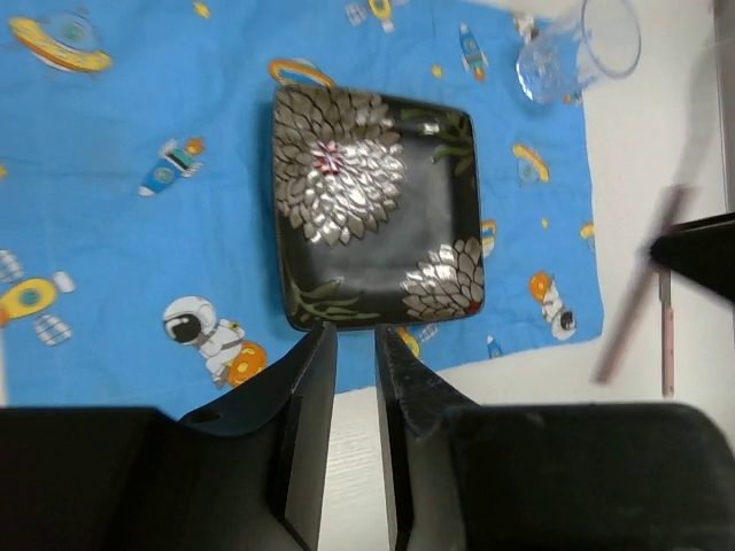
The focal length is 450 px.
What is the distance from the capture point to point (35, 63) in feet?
0.945

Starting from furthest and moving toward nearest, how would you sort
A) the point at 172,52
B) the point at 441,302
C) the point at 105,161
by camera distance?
the point at 441,302 > the point at 172,52 > the point at 105,161

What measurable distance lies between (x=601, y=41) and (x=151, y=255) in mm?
453

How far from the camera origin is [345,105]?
14.30 inches

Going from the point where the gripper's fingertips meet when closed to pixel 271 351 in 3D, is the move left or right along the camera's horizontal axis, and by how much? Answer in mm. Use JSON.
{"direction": "left", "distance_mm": 71}

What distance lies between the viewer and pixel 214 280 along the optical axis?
332 millimetres

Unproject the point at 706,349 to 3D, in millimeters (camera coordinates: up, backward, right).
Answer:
(-94, -619, 468)

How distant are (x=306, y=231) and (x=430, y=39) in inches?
9.07

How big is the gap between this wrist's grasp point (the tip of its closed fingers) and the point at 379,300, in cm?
22.7

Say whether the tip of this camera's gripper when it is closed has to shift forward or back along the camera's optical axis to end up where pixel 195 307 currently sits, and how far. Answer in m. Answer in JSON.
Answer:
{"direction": "forward", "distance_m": 0.176}

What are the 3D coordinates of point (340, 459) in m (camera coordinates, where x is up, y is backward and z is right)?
(-0.149, -0.375, -0.025)

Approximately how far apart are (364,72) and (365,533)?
39.9 cm

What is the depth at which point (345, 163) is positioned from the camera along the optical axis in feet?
1.219

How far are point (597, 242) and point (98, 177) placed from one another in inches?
19.77

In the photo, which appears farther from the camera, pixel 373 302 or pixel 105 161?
pixel 373 302

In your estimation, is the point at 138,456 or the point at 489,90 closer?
the point at 138,456

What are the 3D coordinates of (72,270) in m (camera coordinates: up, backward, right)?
(0.008, -0.294, -0.197)

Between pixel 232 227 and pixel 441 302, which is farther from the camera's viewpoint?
pixel 441 302

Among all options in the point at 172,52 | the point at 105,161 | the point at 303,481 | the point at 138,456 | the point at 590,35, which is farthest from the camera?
the point at 590,35

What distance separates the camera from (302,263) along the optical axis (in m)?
0.349

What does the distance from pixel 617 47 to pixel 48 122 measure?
19.16 inches

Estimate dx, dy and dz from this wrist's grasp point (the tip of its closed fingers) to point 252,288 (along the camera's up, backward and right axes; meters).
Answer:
(0.011, -0.194, -0.085)

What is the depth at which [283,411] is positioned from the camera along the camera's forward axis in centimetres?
7.7

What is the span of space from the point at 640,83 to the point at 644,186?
0.134m

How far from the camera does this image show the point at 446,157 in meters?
0.410

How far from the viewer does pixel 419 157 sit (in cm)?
40.3

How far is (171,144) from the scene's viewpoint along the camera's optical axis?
32.2cm
